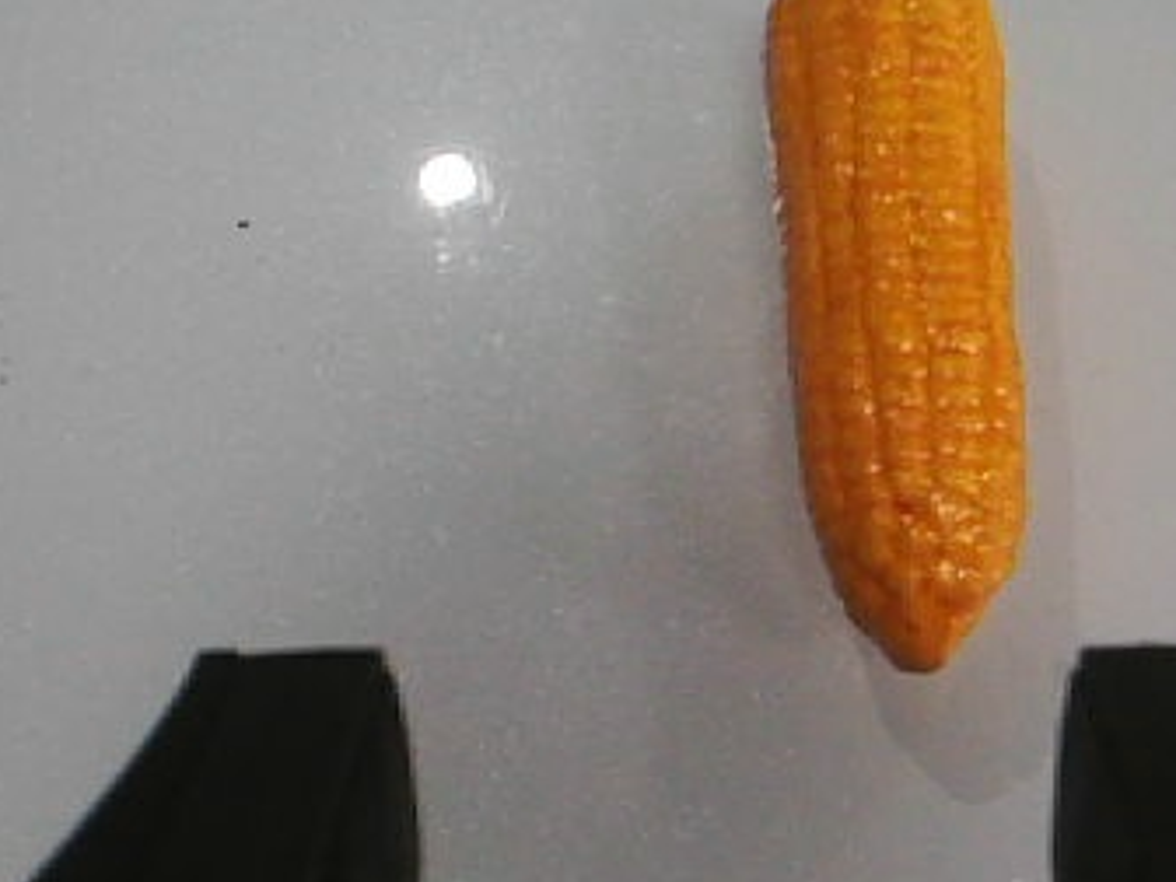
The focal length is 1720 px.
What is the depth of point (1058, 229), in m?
0.338
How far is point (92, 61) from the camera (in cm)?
37.2
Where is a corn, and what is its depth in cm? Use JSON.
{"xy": [887, 78], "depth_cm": 30.2}
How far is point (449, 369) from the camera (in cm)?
33.4
